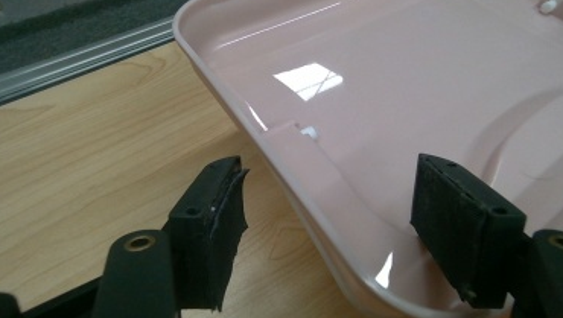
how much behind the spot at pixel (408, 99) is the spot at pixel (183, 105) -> 0.100 m
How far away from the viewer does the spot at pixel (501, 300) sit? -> 0.067 m
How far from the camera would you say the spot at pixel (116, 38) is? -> 1.060 m
